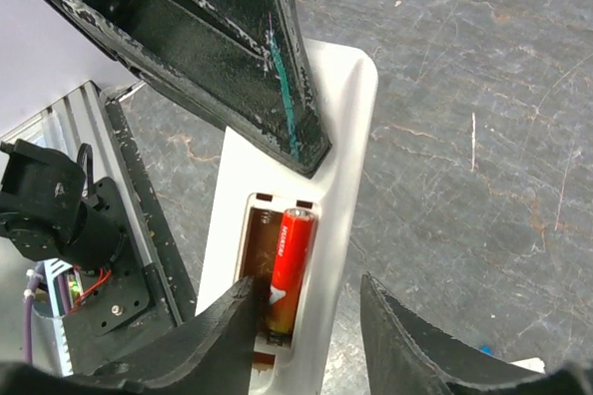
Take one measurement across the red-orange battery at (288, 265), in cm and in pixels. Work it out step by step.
Actual span: about 4.4 cm
Edge pixels: (275, 336), (300, 208)
Span in pixels = sqrt((300 - 275)^2 + (336 - 208)^2) = 130 px
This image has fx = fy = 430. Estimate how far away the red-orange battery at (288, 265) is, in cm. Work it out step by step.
Distance from the camera = focal length * actual span / span in pixels = 430 * 4.4 / 130 = 14.6 cm
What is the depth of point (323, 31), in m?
0.545
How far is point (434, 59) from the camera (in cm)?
47.4
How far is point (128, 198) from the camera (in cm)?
51.6
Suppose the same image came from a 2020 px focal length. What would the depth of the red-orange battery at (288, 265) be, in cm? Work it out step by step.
Distance from the camera = focal length * actual span / span in pixels = 2020 * 4.4 / 130 = 68.4 cm
